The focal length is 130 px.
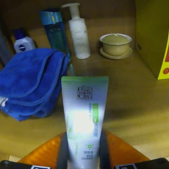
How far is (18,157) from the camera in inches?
9.00

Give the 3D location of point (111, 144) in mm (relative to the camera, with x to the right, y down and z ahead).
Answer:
(26, 68, 110)

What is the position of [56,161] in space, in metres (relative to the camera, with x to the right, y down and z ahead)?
(-0.023, 0.074, 0.084)

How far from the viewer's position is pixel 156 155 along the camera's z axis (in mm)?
197

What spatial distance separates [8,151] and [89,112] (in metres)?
0.300

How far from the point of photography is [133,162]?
7.5cm

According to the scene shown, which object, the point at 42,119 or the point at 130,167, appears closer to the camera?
the point at 130,167

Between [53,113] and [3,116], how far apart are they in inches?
7.09

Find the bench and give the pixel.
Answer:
[167,110]

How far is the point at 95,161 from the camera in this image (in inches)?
4.52

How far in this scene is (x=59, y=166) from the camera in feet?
0.253

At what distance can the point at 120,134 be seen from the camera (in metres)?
0.258

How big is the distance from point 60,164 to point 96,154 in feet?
0.163

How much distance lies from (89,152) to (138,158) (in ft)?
0.178

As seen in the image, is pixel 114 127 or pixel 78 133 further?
pixel 114 127

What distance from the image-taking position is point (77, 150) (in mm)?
116

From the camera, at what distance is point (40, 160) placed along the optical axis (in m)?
0.084

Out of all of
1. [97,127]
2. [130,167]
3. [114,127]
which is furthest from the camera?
[114,127]
